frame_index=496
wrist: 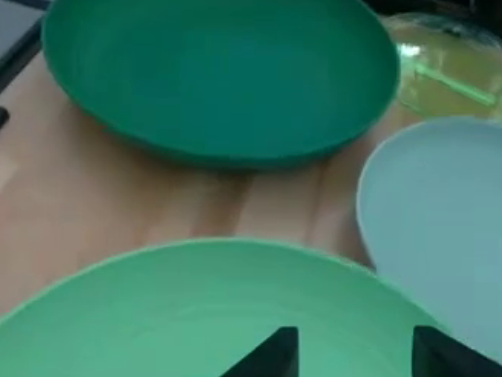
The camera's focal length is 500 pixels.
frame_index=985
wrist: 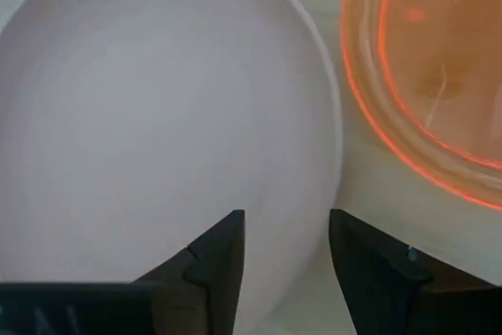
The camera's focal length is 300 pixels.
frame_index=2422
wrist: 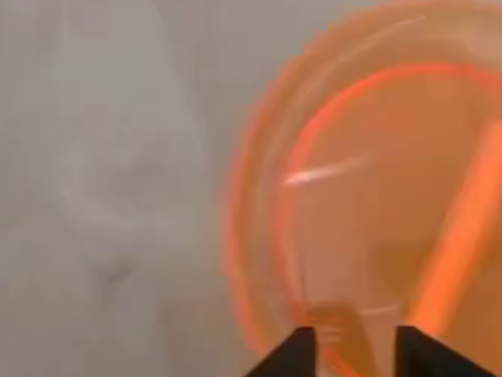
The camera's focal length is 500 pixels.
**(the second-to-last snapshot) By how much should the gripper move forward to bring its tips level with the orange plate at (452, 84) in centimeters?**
2.1 centimeters.

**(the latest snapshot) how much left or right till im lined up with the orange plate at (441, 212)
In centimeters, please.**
3.4 centimeters to the right.

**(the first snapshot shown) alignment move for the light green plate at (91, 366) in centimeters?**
10.3 centimeters to the left, 6.2 centimeters down.

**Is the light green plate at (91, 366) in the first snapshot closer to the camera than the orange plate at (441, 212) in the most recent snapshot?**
No.

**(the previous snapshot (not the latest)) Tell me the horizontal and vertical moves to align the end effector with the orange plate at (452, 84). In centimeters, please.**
6.3 centimeters to the right, 4.6 centimeters up.

